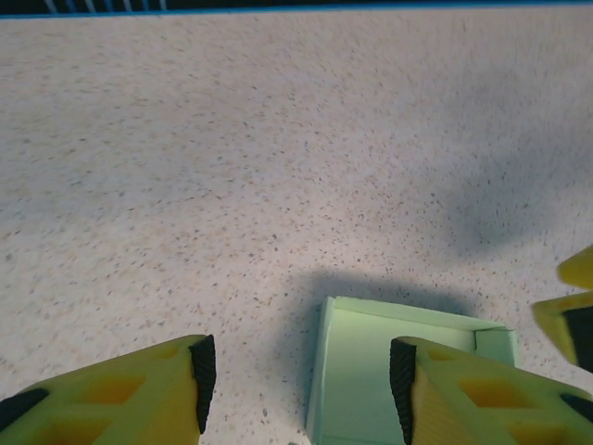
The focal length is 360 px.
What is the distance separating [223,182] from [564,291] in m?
0.35

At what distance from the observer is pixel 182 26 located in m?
0.39

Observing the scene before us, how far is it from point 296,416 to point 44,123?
13.10 inches

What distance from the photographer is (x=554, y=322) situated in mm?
217

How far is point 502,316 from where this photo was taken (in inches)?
13.24

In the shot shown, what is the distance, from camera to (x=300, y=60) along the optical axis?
399 mm

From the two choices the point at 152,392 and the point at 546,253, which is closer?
the point at 152,392

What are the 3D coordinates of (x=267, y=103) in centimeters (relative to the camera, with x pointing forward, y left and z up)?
(37.1, 3.0, 12.2)

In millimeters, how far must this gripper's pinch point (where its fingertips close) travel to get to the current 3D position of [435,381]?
37

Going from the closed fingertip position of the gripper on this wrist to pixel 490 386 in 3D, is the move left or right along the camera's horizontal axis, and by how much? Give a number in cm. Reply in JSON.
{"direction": "right", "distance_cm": 3.6}

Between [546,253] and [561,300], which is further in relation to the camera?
[546,253]

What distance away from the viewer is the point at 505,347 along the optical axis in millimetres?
288

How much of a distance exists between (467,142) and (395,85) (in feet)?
0.34

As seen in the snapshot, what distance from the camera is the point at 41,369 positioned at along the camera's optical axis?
10.19 inches

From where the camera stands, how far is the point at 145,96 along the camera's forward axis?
0.35 meters

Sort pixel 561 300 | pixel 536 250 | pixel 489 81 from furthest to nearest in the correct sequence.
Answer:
1. pixel 489 81
2. pixel 536 250
3. pixel 561 300

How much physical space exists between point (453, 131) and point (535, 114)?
0.401 ft

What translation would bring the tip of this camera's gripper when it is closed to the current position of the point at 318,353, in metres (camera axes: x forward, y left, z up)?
(0.184, -0.016, -0.067)

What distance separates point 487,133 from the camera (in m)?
0.41

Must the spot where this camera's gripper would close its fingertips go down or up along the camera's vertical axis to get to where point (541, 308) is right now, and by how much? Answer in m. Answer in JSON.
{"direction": "down", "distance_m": 0.022}

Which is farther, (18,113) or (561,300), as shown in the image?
(18,113)

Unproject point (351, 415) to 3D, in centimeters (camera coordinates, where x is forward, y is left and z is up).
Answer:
(28.5, -4.4, -15.4)

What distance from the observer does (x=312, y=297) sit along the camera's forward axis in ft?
1.02

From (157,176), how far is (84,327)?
5.38 inches

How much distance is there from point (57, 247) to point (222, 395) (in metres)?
0.18

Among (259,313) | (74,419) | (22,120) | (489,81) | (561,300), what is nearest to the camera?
(74,419)

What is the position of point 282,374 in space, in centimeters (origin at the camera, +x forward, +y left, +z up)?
(28.6, 1.1, -12.1)
